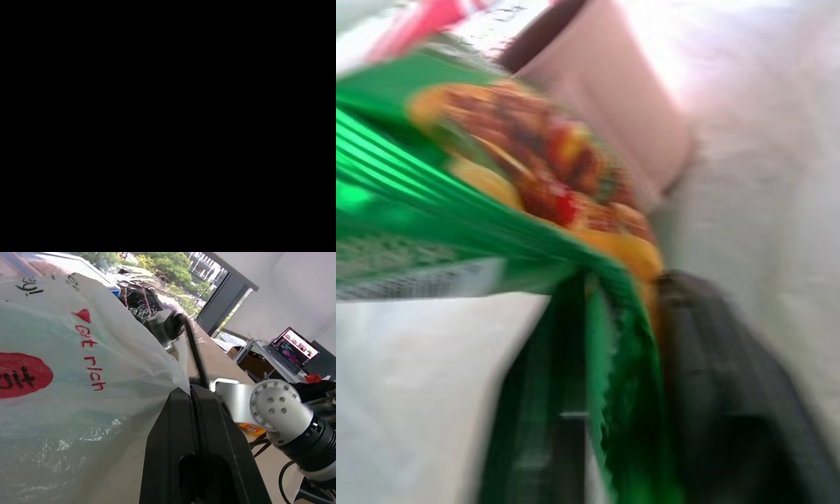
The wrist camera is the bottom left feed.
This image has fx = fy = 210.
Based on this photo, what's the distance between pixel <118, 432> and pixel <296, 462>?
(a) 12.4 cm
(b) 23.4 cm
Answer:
b
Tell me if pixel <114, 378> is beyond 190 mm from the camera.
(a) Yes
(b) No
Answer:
b
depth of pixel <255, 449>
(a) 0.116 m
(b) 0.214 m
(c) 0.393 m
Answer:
c
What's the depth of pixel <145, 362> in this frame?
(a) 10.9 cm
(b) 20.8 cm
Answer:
a
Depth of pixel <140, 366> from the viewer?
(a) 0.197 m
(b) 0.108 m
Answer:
b
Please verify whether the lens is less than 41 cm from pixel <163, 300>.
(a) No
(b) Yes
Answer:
a
